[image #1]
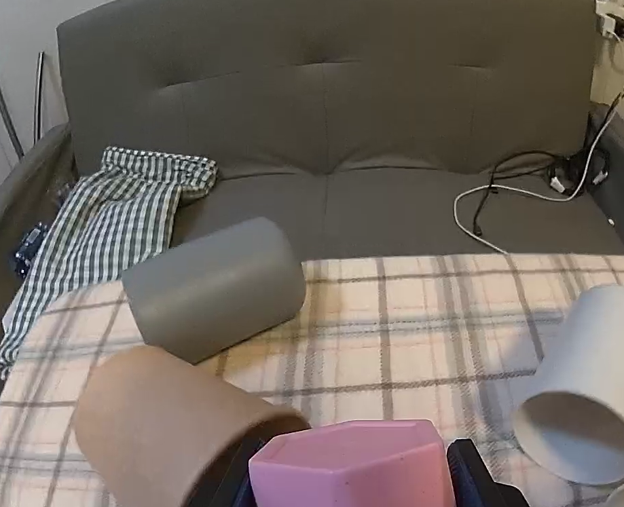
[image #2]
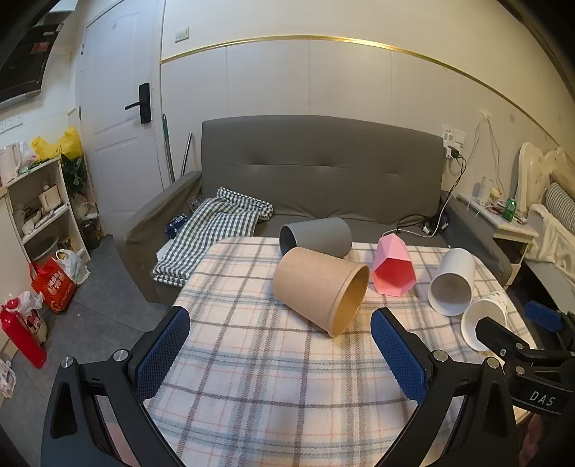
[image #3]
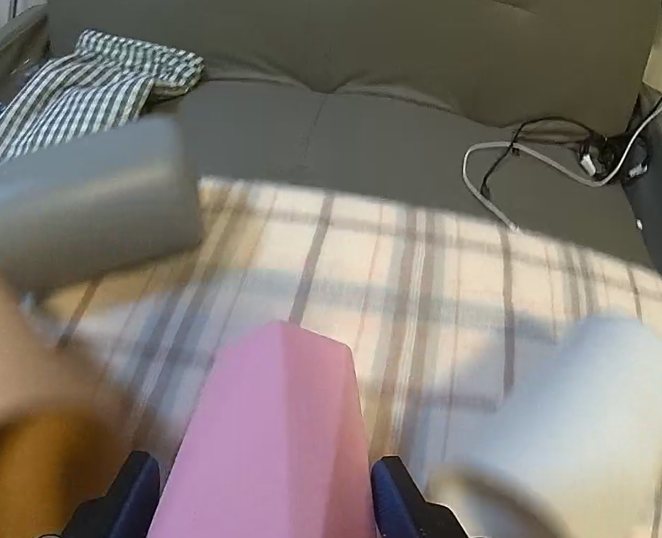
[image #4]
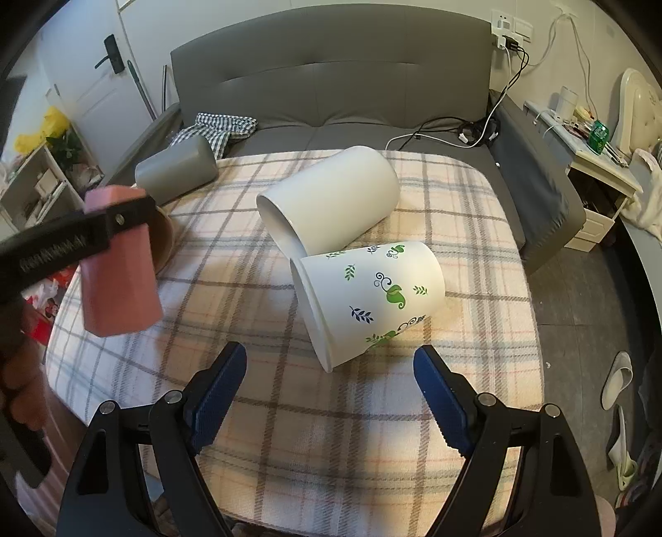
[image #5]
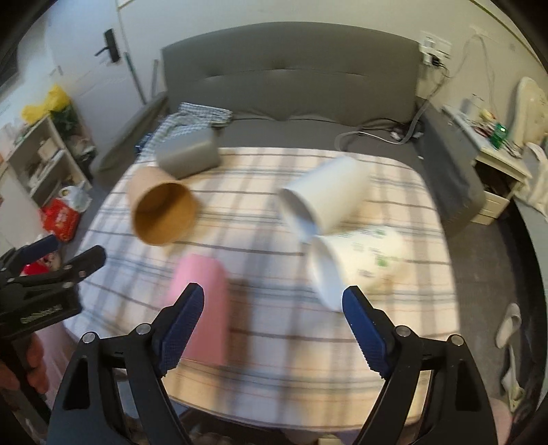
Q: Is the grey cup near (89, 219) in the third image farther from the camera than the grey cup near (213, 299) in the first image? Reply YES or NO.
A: NO.
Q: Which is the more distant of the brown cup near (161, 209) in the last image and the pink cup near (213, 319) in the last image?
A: The brown cup.
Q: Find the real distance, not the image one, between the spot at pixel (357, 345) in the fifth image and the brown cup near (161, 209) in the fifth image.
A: About 31.5cm.
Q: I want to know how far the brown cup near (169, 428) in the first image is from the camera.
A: About 13.6cm.
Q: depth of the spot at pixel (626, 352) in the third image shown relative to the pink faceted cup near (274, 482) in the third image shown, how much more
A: About 5.0cm.
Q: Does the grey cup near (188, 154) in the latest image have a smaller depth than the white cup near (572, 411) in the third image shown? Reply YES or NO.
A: NO.
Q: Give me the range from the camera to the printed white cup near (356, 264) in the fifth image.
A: About 15.6cm.
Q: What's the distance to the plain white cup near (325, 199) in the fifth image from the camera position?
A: About 19.9cm.
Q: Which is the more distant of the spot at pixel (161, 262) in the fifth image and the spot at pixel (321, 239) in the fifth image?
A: The spot at pixel (161, 262) in the fifth image.
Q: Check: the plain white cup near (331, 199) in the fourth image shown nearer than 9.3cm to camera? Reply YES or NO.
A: NO.
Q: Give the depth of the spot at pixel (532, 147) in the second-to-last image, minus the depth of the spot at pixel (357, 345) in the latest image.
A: 24.9cm.
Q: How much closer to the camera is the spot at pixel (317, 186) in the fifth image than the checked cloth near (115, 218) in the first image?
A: 48.2cm.
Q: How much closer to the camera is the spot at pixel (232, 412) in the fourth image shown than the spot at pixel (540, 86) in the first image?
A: 57.6cm.
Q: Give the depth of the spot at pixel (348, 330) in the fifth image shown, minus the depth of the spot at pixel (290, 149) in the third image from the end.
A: -43.3cm.
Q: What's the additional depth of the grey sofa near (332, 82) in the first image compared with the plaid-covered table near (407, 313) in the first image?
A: About 50.0cm.
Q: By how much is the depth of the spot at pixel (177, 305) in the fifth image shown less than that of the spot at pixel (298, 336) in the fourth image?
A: 9.2cm.
